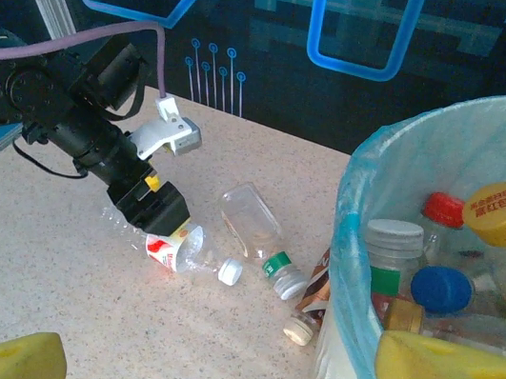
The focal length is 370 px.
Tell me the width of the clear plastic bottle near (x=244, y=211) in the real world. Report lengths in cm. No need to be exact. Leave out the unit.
5
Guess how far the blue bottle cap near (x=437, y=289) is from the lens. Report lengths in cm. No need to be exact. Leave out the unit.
24
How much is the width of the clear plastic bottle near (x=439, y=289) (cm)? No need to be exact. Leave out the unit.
3
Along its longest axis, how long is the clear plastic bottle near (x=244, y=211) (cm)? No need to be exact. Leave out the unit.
16
